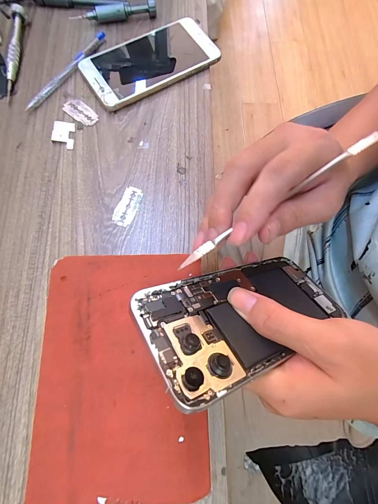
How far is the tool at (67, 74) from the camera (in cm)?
30.3
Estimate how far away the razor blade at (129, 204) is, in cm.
26.2
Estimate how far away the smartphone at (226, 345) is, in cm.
18.8
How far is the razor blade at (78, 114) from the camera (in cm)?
29.1
